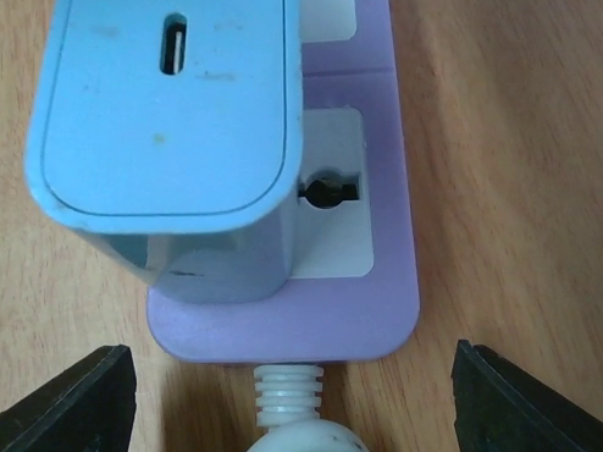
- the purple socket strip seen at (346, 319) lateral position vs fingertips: right: 0.9 cm
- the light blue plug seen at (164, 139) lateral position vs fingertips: left: 1.3 cm
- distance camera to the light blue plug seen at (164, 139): 4.7 cm
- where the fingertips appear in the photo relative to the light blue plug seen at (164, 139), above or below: below
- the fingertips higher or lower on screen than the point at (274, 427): higher
